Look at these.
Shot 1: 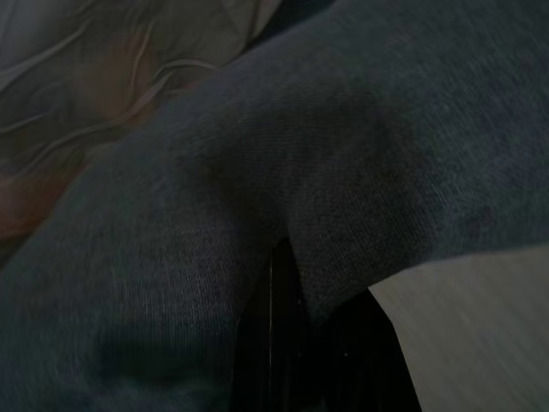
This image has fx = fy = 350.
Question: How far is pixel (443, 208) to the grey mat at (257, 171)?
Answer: 6.0 centimeters

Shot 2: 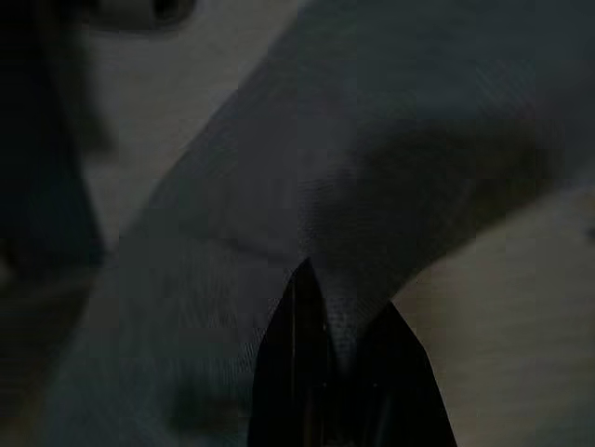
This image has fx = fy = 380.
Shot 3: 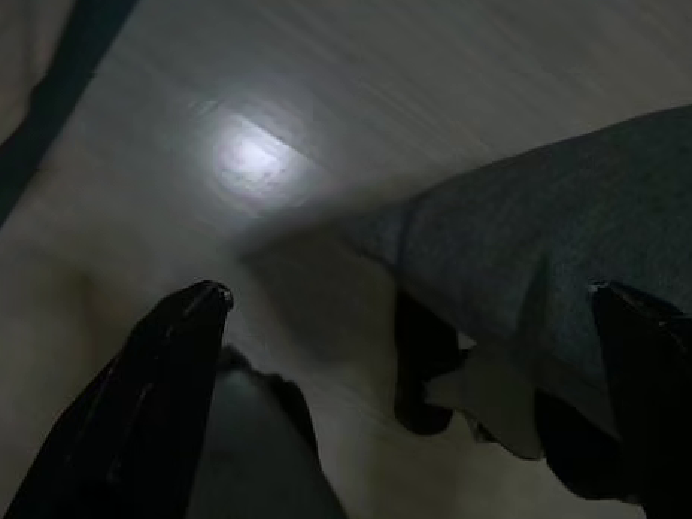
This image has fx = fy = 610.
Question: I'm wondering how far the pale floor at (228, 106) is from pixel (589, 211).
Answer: 50.0 centimeters

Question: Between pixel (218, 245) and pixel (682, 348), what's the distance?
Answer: 56.6 centimeters

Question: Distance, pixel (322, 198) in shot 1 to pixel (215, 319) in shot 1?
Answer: 4.6 centimeters

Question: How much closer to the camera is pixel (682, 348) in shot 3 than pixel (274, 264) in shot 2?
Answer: 2.4 centimeters

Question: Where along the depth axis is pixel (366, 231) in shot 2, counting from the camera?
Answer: 8.8 centimeters

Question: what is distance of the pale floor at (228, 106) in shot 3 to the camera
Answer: 61.6 centimeters

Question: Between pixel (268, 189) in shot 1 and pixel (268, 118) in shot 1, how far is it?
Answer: 2.8 centimeters

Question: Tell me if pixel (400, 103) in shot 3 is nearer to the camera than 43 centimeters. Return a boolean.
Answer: false

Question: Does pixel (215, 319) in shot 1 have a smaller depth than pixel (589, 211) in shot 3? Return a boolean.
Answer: true

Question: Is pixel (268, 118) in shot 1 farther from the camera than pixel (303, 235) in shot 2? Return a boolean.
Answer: true

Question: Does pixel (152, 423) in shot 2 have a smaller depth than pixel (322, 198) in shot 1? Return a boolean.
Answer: false

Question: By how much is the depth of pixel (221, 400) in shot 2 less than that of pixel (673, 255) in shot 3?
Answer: 5.4 centimeters

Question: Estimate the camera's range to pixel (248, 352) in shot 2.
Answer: 9.7 centimeters

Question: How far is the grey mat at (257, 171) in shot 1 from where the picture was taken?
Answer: 11.1 centimeters

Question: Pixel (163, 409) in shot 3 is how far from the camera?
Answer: 8.2 centimeters

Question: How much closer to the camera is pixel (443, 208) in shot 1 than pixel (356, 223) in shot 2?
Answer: 2.6 centimeters

